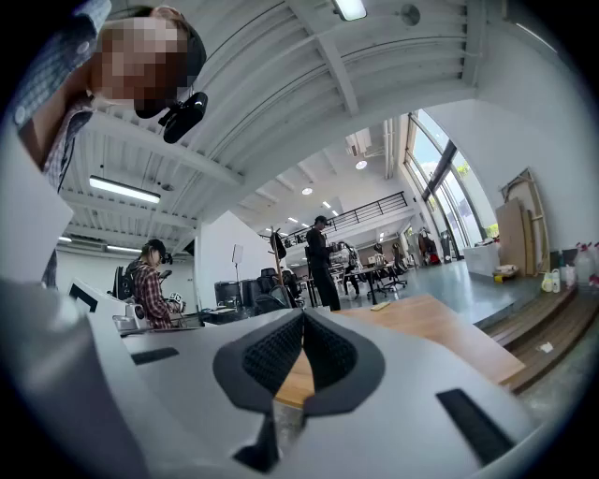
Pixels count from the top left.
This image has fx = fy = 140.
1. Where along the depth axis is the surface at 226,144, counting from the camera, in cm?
153 centimetres
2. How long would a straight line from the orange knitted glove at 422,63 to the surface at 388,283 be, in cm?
not found
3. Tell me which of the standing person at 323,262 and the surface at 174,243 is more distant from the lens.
the surface at 174,243
